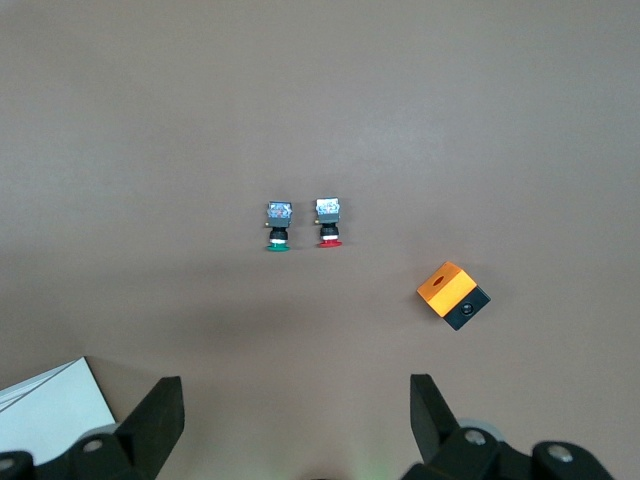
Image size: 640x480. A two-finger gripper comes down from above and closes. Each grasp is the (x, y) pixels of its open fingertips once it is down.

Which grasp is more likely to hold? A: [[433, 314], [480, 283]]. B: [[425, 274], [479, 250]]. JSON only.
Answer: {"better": "A", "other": "slips"}

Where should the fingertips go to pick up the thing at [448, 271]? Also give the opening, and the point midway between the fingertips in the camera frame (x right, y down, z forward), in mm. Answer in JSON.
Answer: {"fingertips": [[432, 314], [473, 275]], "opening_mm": 87, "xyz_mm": [204, 84, 605]}

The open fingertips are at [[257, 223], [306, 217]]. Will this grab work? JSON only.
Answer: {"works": true}

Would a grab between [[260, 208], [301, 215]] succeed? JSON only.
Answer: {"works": true}

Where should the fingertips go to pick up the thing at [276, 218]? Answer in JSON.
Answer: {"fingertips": [[263, 225], [297, 226]]}

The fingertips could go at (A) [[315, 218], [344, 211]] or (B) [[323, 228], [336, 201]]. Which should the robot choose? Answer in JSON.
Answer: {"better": "A", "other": "too_narrow"}

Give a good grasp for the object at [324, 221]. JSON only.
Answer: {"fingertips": [[313, 222], [345, 220]]}

